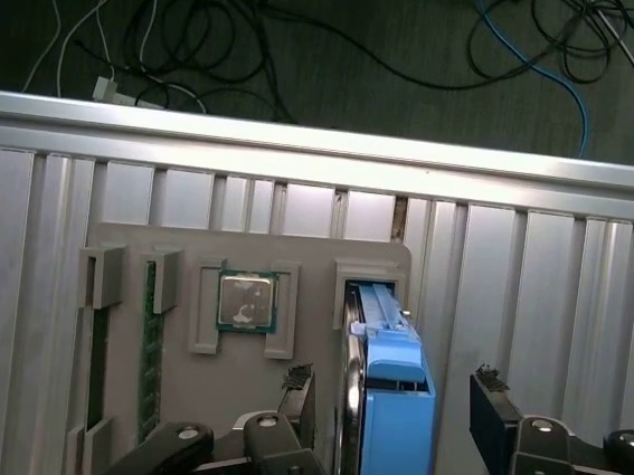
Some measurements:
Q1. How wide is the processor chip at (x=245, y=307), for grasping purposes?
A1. 1.3 inches

